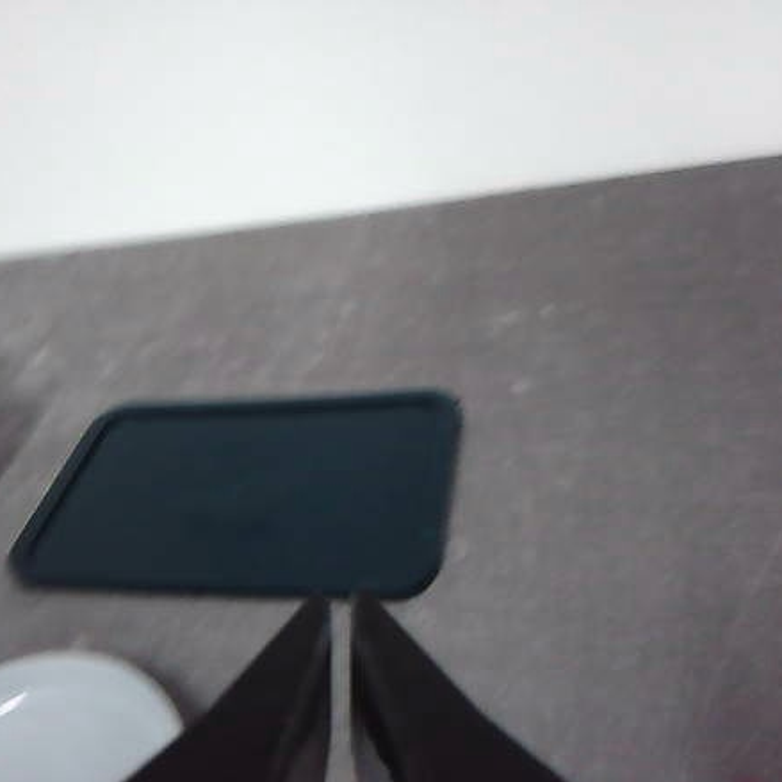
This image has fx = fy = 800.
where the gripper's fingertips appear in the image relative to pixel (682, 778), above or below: Above.
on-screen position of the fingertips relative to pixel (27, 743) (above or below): Above.
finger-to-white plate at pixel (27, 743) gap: 0.337 metres.
